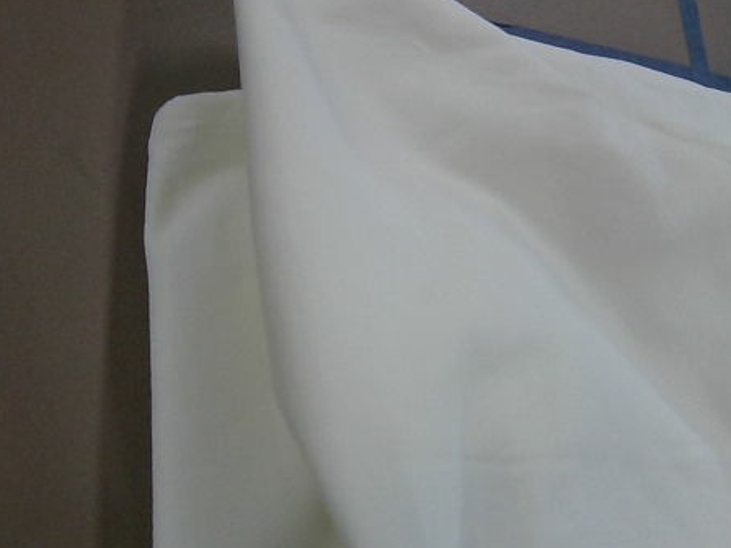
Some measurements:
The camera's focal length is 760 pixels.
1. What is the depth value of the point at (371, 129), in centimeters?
22.4
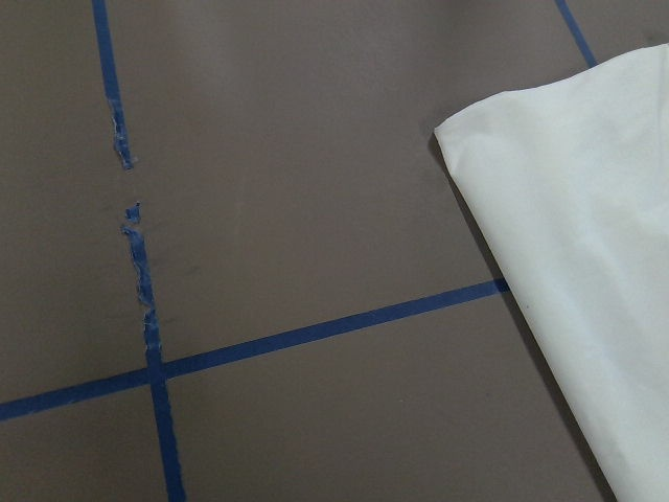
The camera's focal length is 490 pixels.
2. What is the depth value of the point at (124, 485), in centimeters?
27.7
